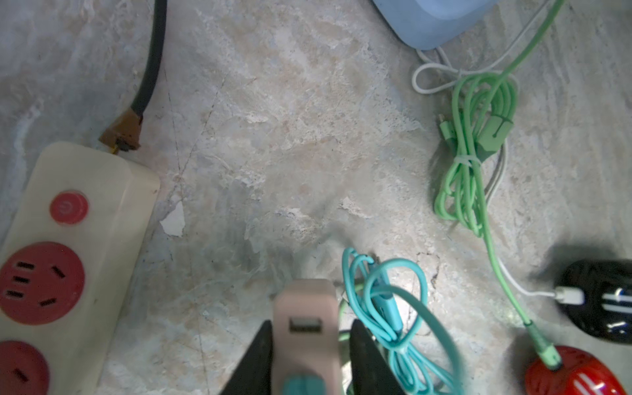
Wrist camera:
Q1. To get the pink adapter near (304, 304) sliding away from the cream power strip near (68, 239), which side of it do I hit, right or left, camera view? Answer in JSON.
A1. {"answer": "left"}

Q2. Would pushing the cream power strip near (68, 239) toward the gripper mean moving it leftward in the camera's view? Answer in JSON.
A2. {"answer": "no"}

